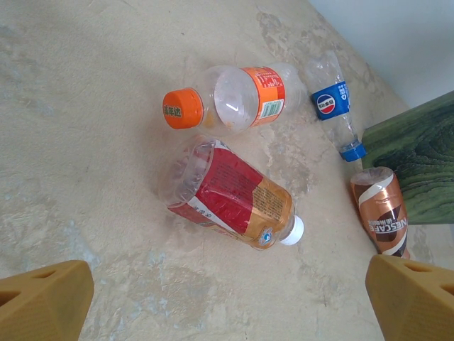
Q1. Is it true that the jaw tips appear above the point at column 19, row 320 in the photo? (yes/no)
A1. Yes.

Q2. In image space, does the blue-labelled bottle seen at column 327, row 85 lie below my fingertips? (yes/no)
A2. No.

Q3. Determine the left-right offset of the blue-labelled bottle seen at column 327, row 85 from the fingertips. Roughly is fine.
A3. The arm's lateral step to align the jaws with the blue-labelled bottle seen at column 327, row 85 is 14 cm right.

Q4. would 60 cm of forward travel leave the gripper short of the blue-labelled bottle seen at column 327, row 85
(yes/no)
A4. No.

